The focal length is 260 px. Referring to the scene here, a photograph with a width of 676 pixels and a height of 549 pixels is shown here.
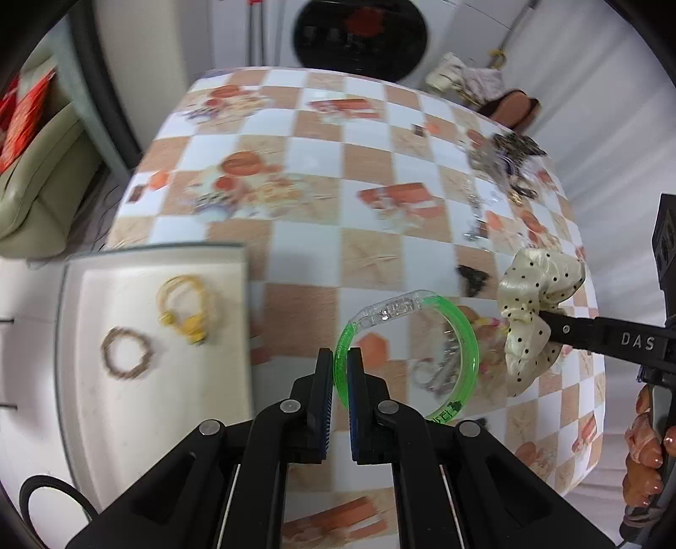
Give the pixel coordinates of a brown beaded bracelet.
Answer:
(126, 352)

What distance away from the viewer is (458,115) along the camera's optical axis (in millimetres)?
368

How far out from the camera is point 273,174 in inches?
10.16

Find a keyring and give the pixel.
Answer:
(440, 371)

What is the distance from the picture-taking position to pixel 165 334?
186 mm

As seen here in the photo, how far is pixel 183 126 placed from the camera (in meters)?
0.257

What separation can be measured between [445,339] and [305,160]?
245 mm

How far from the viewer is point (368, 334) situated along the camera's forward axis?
22.8 cm

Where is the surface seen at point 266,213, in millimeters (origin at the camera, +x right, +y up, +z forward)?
(-74, 74, 243)

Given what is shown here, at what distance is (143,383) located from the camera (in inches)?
6.60

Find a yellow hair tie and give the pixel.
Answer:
[185, 308]

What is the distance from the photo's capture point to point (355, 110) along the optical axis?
31.3 cm

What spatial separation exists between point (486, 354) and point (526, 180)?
34.6 cm

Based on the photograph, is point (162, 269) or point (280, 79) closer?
point (162, 269)

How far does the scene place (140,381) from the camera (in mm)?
167

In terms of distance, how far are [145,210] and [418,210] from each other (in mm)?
308

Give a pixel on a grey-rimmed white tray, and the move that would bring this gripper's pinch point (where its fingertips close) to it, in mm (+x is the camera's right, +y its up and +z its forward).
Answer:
(140, 422), offset (-176, -83, 25)

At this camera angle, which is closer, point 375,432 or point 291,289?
point 375,432

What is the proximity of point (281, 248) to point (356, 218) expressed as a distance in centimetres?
8.3

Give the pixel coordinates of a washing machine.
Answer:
(358, 33)

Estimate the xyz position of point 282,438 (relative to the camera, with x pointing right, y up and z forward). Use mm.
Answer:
(-17, -42, 64)

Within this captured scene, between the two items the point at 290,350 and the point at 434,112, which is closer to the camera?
the point at 290,350
